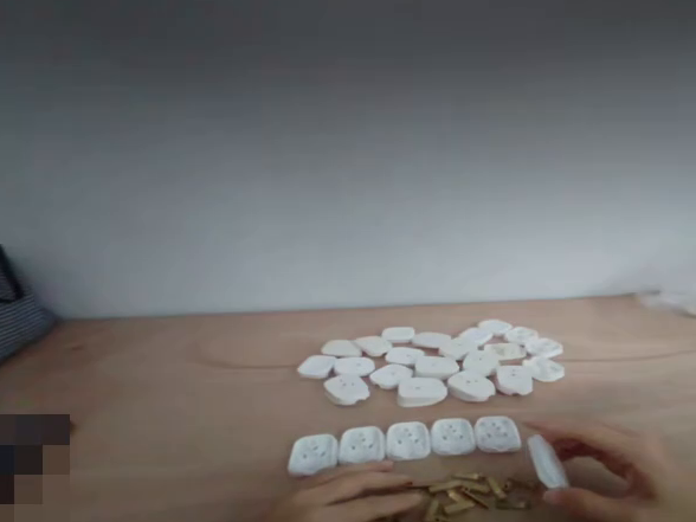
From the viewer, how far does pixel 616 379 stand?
358 mm

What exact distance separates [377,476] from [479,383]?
0.555ft

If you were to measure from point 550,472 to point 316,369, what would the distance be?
0.300m

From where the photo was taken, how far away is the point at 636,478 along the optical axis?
18.3 cm

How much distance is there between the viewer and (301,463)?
31.5cm

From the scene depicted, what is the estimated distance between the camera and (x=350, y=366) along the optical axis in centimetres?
45.7

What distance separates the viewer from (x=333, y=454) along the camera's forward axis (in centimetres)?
32.2

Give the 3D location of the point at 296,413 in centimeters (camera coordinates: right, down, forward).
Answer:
(-5.2, 20.1, 38.6)

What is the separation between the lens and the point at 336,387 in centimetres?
41.4

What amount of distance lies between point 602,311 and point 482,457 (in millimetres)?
390

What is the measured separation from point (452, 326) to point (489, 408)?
0.668 ft

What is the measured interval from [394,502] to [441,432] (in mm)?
100

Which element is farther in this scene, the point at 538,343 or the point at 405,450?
the point at 538,343

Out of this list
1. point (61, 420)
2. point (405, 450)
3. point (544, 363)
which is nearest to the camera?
point (405, 450)

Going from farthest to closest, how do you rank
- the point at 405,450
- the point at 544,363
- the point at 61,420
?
the point at 61,420, the point at 544,363, the point at 405,450

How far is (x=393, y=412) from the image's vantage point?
363mm

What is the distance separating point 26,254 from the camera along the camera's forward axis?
105.2 cm

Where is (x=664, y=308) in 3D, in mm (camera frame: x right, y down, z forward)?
(489, 93, 502)

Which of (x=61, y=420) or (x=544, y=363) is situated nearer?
(x=544, y=363)

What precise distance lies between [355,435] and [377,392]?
69mm

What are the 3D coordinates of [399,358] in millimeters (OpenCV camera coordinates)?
(62, 159, 462)

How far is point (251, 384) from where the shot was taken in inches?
17.76
